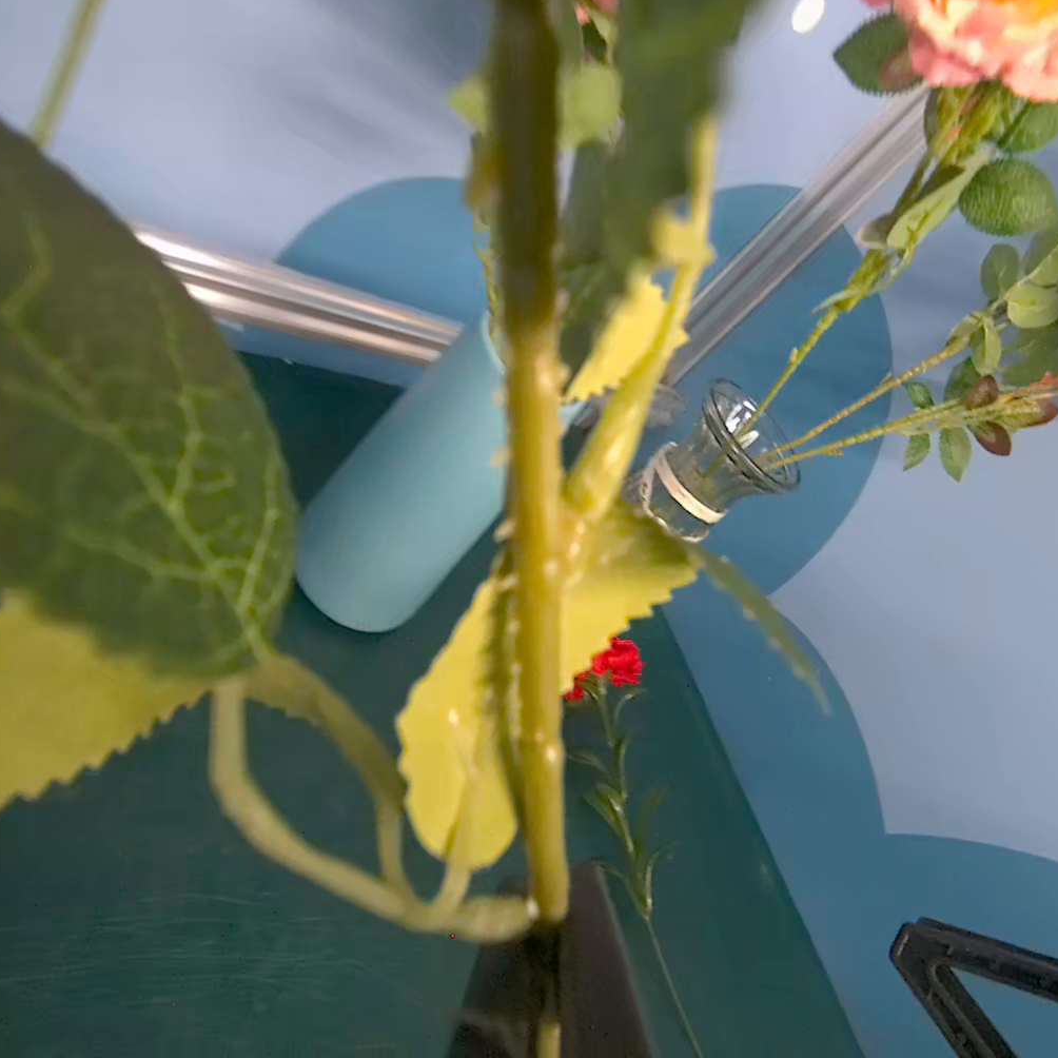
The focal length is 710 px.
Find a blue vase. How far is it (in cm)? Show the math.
Location: (406, 502)
Endpoints: (368, 433), (484, 533)
Size in pixels = √((484 - 368)² + (533 - 433)²) = 153 px
True size ≈ 8.5 cm
Depth = focal length · true size / size in pixels = 710 · 8.5 / 153 = 39.4 cm
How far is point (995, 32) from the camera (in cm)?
20.4
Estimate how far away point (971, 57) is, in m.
0.212
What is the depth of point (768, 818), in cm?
63.4
